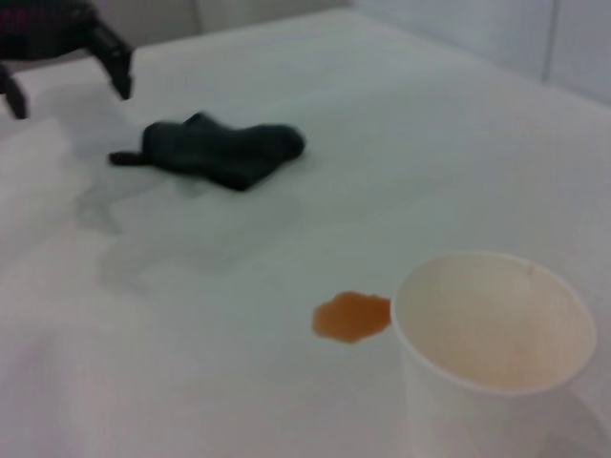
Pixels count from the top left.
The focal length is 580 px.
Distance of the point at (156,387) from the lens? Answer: 30.7 centimetres
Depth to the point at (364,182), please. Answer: 46.3 centimetres
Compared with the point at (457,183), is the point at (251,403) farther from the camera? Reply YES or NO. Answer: NO
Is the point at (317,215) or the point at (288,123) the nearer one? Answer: the point at (317,215)
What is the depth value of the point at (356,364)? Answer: 31.3 centimetres
